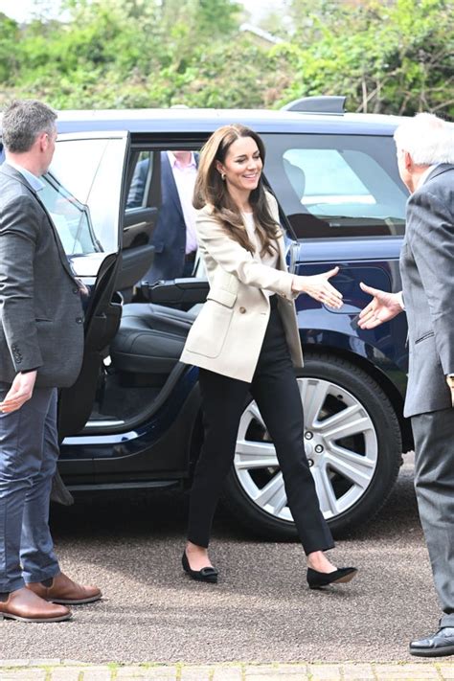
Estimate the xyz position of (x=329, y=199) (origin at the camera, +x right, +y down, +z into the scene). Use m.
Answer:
(0.45, -0.62, 10.82)

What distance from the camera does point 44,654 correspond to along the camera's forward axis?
792 centimetres

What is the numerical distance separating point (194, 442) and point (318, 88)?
1940 cm

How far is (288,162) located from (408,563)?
6.28ft

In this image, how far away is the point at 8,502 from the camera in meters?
8.66

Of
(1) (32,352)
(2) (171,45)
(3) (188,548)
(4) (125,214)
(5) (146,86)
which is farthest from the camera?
(2) (171,45)

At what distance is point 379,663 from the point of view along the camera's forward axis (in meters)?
7.71

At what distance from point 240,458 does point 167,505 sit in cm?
187

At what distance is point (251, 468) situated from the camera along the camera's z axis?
10.6 m

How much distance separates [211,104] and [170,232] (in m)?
19.9

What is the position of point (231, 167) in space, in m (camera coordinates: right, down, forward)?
(0.02, -0.67, 9.42)

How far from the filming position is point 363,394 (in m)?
10.5

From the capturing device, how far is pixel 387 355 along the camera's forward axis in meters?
10.6

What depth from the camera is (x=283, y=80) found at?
32.7m

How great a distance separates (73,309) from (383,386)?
247 centimetres

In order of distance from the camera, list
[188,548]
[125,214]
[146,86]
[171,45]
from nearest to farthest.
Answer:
[188,548], [125,214], [146,86], [171,45]

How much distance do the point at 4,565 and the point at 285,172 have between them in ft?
9.29

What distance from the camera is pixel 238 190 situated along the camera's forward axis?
953cm

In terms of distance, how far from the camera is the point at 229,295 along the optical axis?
937 centimetres

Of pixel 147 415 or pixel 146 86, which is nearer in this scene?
pixel 147 415

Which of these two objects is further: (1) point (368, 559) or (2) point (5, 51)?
(2) point (5, 51)

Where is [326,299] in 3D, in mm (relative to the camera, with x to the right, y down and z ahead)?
(347, -144, 8547)

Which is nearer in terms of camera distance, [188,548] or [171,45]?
[188,548]
